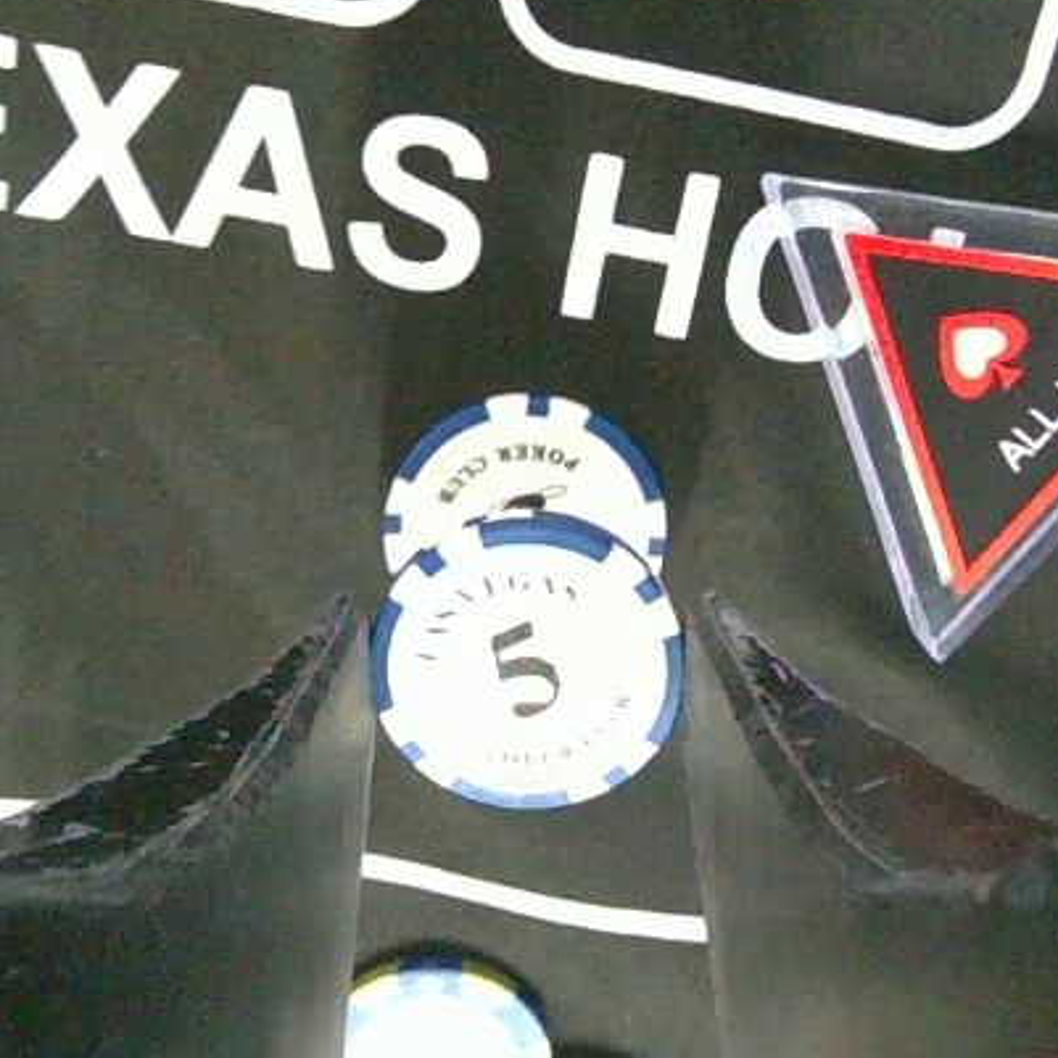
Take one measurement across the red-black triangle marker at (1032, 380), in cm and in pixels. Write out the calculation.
Actual size ≈ 4.0 cm
Edge pixels: (1010, 556), (1048, 260)
Apparent size = sqrt((1048 - 1010)^2 + (556 - 260)^2) = 298 px
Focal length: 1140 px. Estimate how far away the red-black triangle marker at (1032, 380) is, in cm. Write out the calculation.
Depth = focal length * actual size / apparent size = 1140 * 4.0 / 298 = 15.3 cm
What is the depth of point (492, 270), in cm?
15.3
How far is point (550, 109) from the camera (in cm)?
14.6
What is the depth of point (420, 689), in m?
0.15
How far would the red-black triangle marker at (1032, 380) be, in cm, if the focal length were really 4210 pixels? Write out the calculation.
Depth = focal length * actual size / apparent size = 4210 * 4.0 / 298 = 56.5 cm
